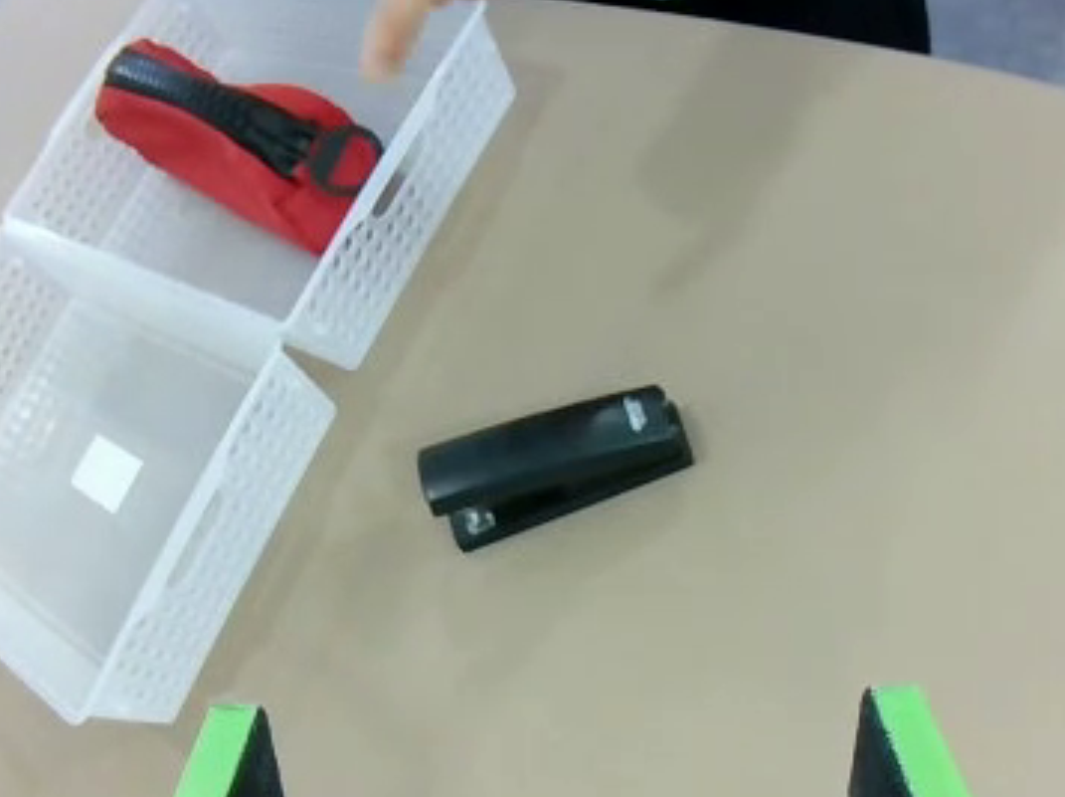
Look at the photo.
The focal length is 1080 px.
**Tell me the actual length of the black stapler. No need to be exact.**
11 centimeters

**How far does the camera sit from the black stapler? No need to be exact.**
46 centimeters

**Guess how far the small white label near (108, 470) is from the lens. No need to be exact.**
62 centimeters

